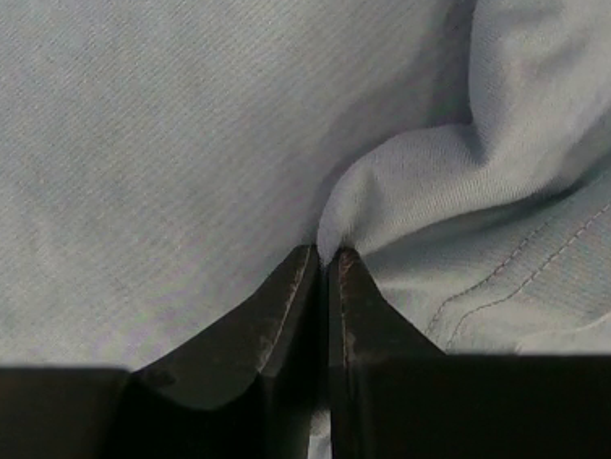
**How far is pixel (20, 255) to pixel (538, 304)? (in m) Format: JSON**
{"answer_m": 0.118}

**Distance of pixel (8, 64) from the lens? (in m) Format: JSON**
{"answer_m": 0.126}

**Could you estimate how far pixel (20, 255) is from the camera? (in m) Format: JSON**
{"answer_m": 0.138}

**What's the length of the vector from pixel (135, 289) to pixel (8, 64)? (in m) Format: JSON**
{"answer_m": 0.053}

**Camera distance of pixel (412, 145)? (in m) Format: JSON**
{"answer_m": 0.138}

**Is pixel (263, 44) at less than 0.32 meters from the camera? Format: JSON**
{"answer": true}

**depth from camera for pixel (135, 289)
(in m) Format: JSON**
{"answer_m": 0.144}

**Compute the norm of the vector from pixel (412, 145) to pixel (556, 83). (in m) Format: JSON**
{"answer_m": 0.035}

